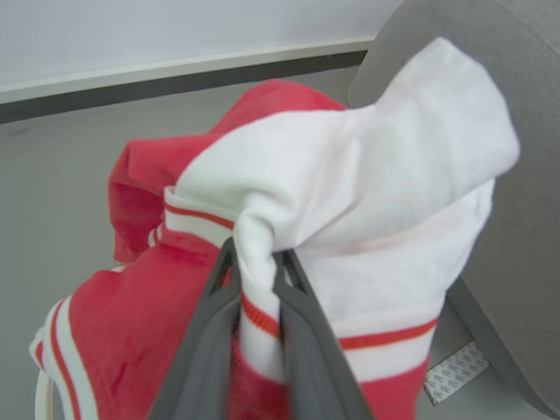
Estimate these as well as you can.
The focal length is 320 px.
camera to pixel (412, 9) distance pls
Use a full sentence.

From where the picture was taken, pixel (412, 9) is about 16.4 in away.

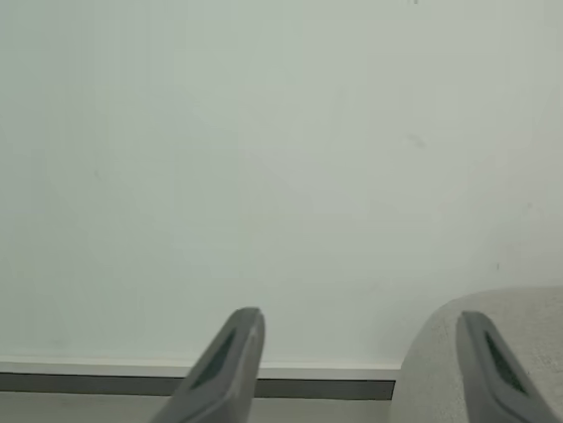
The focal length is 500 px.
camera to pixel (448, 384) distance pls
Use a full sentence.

From where the picture was taken, pixel (448, 384) is about 14.2 in away.

